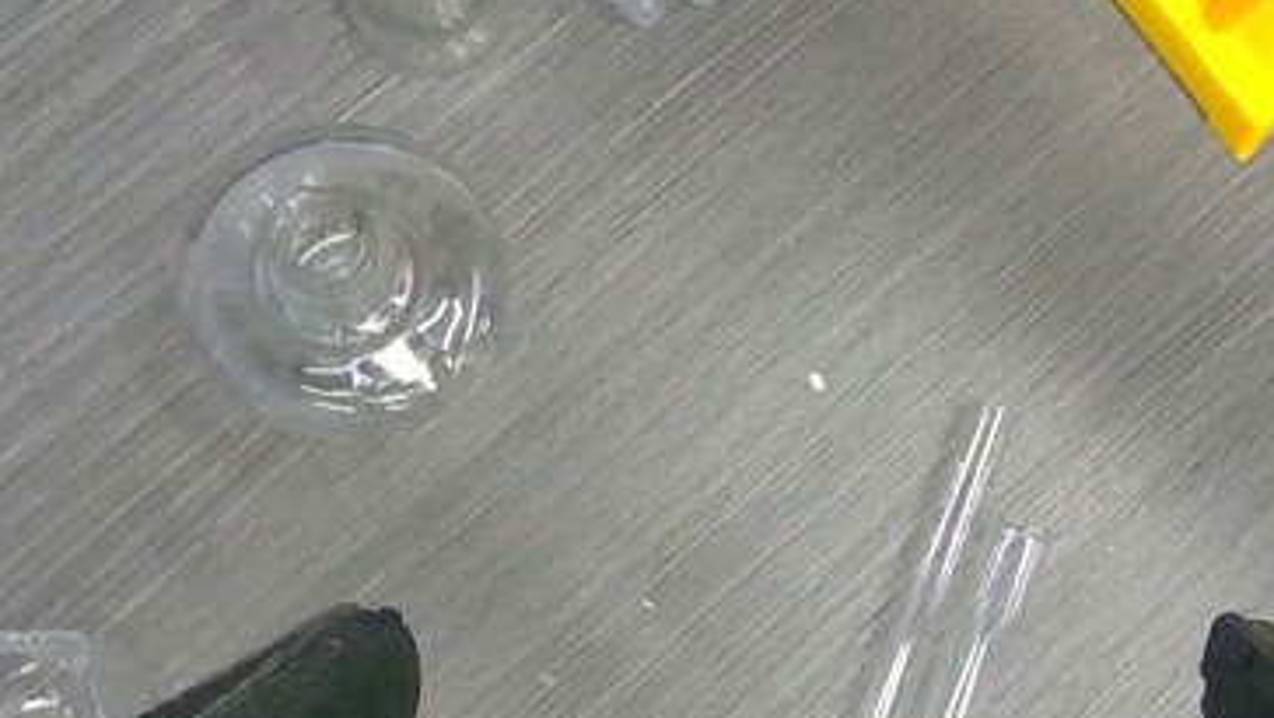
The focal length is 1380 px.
**Question:** How wide does the hand have to open to take the flasks?
**Answer:** 76mm.

**Question:** Camera distance of the flasks?
**Answer:** 314mm.

